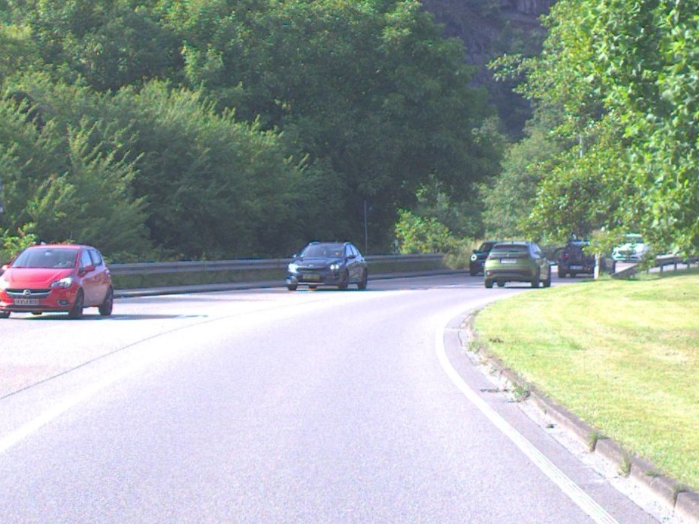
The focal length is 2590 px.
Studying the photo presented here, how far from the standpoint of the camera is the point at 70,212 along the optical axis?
75.4 meters

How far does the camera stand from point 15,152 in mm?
75357

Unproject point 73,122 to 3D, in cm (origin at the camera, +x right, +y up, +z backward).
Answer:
(-831, 419, -7803)

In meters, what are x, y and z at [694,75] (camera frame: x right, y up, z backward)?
(3.42, 1.83, -25.66)

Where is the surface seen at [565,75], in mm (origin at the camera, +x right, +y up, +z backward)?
(3040, 2611, -36499)

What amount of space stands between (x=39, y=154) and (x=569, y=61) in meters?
40.1

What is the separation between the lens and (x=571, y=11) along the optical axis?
3826 centimetres

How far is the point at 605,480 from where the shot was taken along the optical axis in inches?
660

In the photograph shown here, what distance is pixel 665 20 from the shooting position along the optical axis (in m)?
28.1

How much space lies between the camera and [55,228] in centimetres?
7396

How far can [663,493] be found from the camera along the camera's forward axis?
15.8 meters

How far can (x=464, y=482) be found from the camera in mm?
16709

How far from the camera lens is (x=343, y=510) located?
15.1 metres
